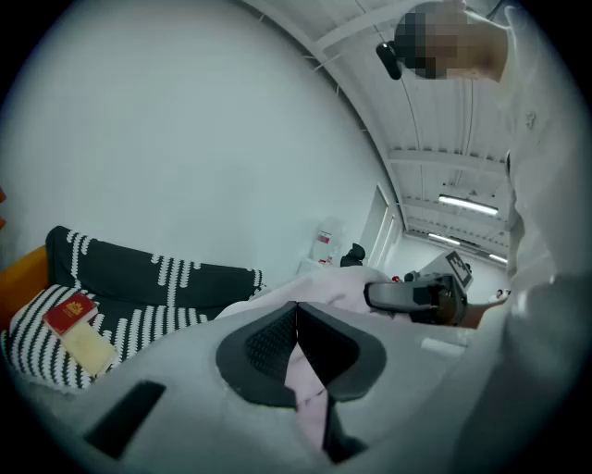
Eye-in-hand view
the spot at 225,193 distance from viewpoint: 857 mm.
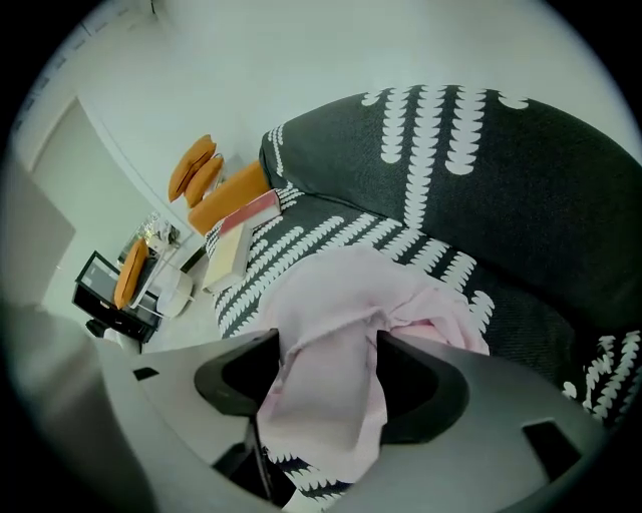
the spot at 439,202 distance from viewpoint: 243 mm.
